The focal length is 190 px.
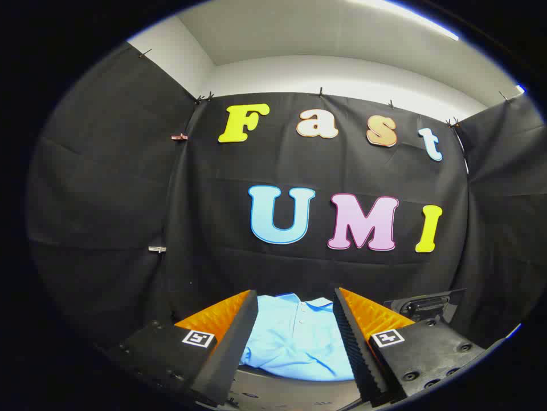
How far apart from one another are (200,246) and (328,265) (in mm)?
682

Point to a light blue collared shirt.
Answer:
(296, 340)

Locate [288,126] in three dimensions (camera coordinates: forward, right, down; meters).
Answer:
(0.960, 0.072, -0.508)

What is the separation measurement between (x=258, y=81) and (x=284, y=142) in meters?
0.648

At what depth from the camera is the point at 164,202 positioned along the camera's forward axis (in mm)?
918

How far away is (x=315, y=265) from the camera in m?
0.842

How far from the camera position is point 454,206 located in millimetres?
706

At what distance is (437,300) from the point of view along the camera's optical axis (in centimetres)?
32.5

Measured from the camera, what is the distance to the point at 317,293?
0.817m

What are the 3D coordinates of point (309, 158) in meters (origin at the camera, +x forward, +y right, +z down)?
(0.919, 0.177, -0.275)

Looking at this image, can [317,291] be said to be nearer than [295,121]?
Yes

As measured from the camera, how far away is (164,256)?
0.889 m

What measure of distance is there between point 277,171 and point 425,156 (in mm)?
886

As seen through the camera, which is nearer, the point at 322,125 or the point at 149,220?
the point at 149,220

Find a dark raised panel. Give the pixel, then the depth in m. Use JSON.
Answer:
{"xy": [430, 305], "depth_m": 0.323}

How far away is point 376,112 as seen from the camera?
0.884 metres

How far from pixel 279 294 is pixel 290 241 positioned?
12.94 inches

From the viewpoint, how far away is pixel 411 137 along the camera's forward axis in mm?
821
